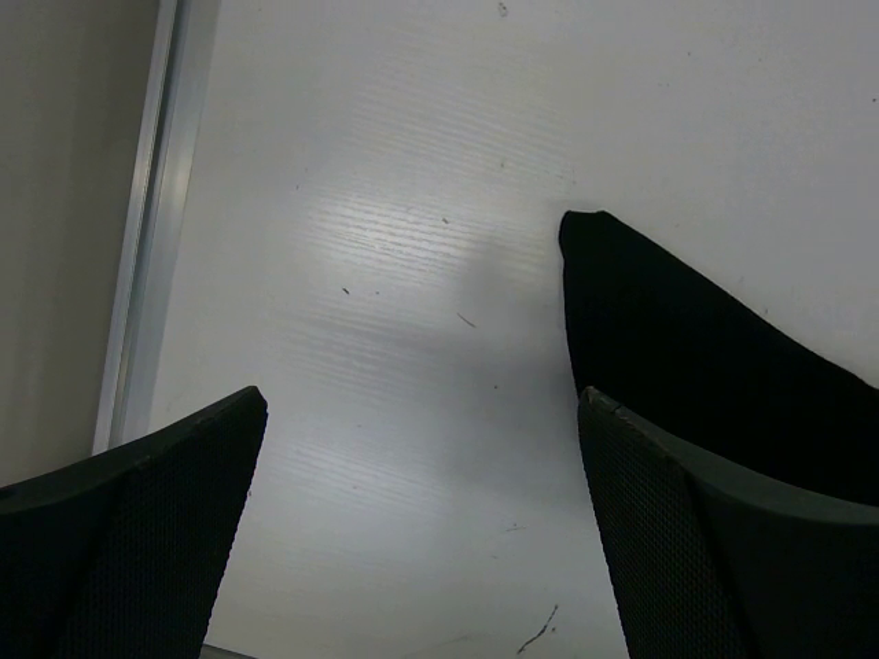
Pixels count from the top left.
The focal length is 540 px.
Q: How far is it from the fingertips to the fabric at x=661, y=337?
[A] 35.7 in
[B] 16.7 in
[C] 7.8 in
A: C
